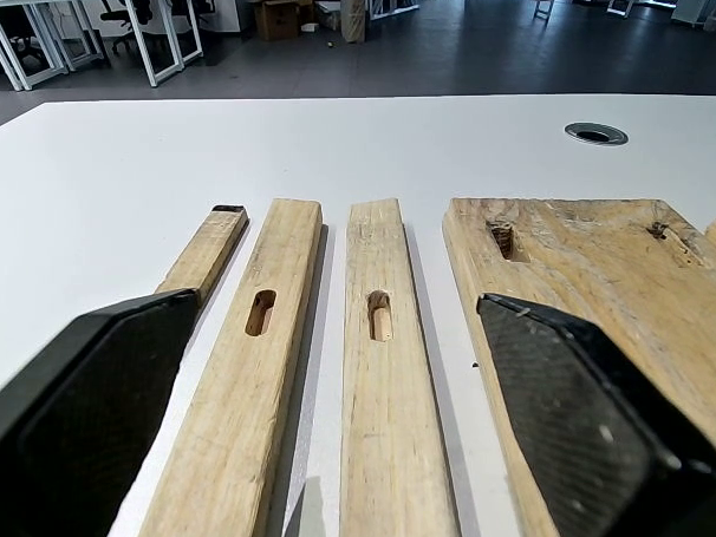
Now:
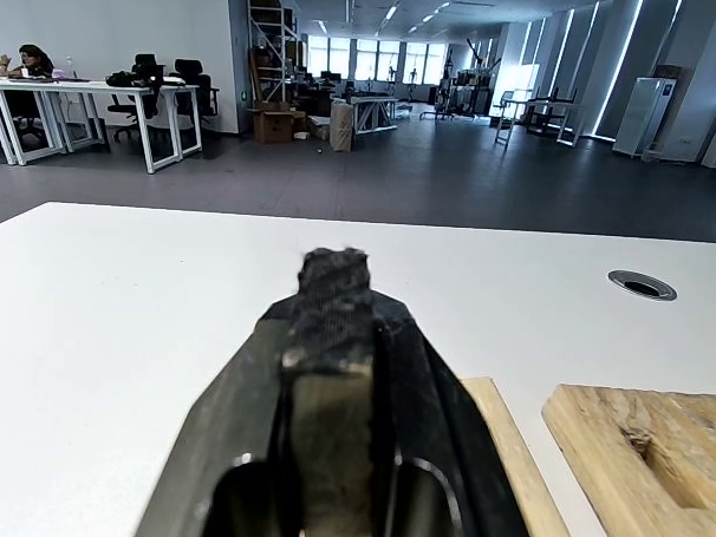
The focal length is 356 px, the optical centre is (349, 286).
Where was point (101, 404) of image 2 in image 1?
[97, 235]
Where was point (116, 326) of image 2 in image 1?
[106, 187]
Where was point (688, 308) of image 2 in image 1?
[633, 150]
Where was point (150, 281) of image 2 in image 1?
[133, 154]
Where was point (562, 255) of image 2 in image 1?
[526, 111]
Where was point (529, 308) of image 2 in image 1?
[471, 157]
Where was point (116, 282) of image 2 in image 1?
[105, 157]
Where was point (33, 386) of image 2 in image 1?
[47, 227]
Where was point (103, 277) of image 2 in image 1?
[94, 154]
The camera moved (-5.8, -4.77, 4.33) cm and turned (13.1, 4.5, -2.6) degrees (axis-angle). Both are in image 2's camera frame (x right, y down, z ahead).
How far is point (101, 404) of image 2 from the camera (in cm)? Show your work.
Match in image 1: (97, 235)
Lens distortion: small
With the camera's turn undone = (97, 235) rotated by (-13.1, -4.5, 2.6) degrees = (56, 304)
Parallax in y = 304 − 404 = -100 px
Pixels from centre = 304 − 286 = 18 px
Depth = (focal length × move down − pixels from centre × move ahead) / parallax = (356 × (-4.77) − 18 × 4.33) / (-100) = (-1698.12 − 77.94) / (-100) = -1776.06 / (-100) = 17.8 cm
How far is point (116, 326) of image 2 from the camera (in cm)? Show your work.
Match in image 1: (106, 187)
Lens distortion: small
With the camera's turn undone = (106, 187) rotated by (-13.1, -4.5, 2.6) degrees = (77, 256)
Parallax in y = 256 − 326 = -70 px
Pixels from centre = 256 − 286 = -30 px
Depth = (focal length × move down − pixels from centre × move ahead) / parallax = (356 × (-4.77) − (-30) × 4.33) / (-70) = (-1698.12 − (-129.9)) / (-70) = -1568.22 / (-70) = 22.4 cm
